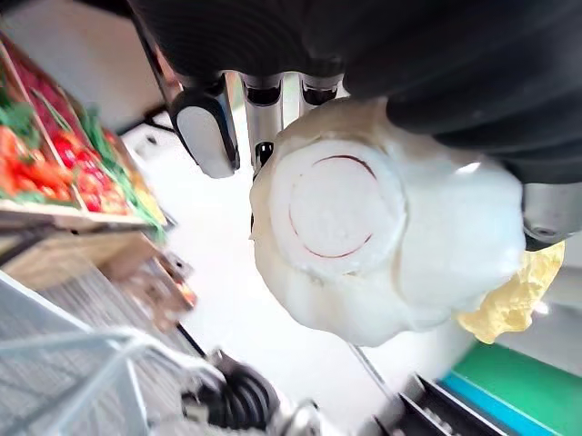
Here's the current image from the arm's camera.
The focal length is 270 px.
**Depth difference? the spot at pixel (245,405) vs. the spot at pixel (261,106).
a) 4.2 centimeters
b) 7.3 centimeters
c) 22.0 centimeters
d) 12.7 centimeters**
c) 22.0 centimeters

**Depth difference? the spot at pixel (430,205) vs. the spot at pixel (506,103).
a) 3.1 centimeters
b) 2.0 centimeters
c) 4.8 centimeters**
b) 2.0 centimeters

**Depth difference? the spot at pixel (326,90) vs. the spot at pixel (412,321).
a) 0.7 centimeters
b) 3.3 centimeters
c) 1.5 centimeters
d) 7.2 centimeters**
b) 3.3 centimeters

**How far is the spot at pixel (396,177) from where the picture was taken?
a) 11.5 centimeters
b) 2.5 centimeters
c) 4.2 centimeters
d) 6.9 centimeters**
d) 6.9 centimeters

**Measure the spot at pixel (506,103) to the spot at pixel (245,405), straight line.
a) 12.7 centimeters
b) 22.4 centimeters
c) 39.6 centimeters**
c) 39.6 centimeters

